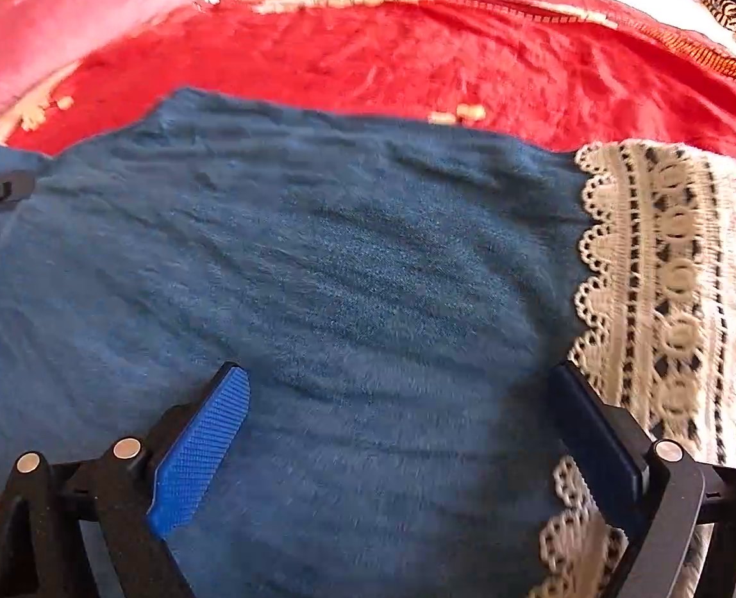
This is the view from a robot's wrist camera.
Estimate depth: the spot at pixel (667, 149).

Approximately 11 centimetres.

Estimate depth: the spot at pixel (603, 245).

Approximately 11 centimetres.

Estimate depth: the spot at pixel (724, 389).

Approximately 8 centimetres.

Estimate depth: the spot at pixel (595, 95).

Approximately 20 centimetres.

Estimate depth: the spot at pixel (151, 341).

Approximately 12 centimetres.

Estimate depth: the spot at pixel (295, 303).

Approximately 12 centimetres.

